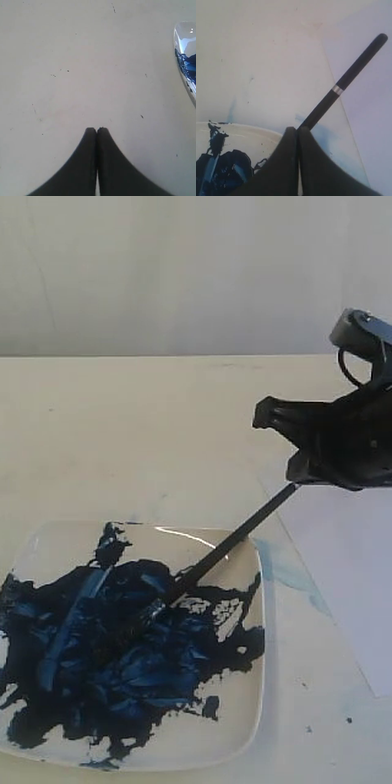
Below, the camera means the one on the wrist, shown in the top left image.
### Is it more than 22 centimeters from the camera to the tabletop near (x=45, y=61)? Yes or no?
Yes.

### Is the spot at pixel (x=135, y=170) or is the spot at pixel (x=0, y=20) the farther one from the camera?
The spot at pixel (x=0, y=20).

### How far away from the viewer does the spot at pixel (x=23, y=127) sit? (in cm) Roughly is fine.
25 centimeters.

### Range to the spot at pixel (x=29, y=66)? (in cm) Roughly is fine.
32 centimeters.

